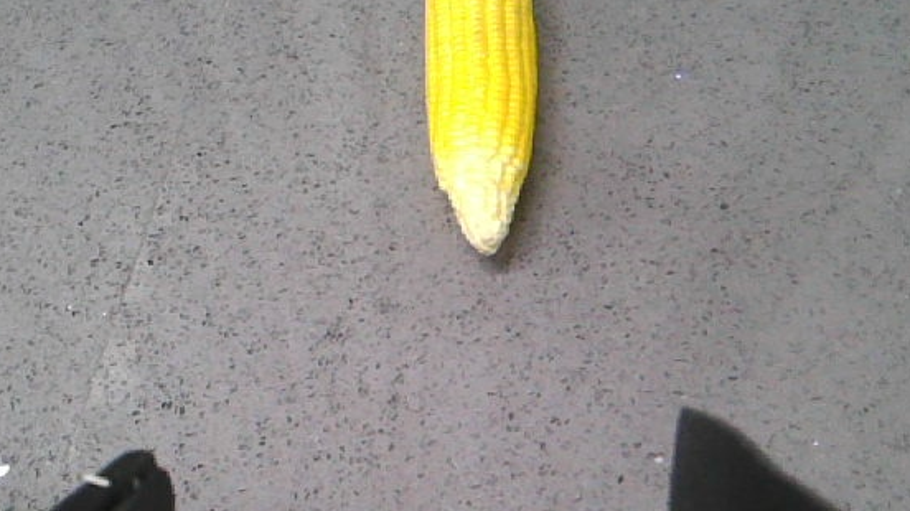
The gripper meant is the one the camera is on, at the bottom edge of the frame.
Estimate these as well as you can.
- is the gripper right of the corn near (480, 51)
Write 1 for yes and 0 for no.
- 0
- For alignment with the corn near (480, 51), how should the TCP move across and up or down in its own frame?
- Shift 2.3 cm to the right and 4.2 cm up.
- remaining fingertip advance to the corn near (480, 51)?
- 24.2 cm from the fingertips.
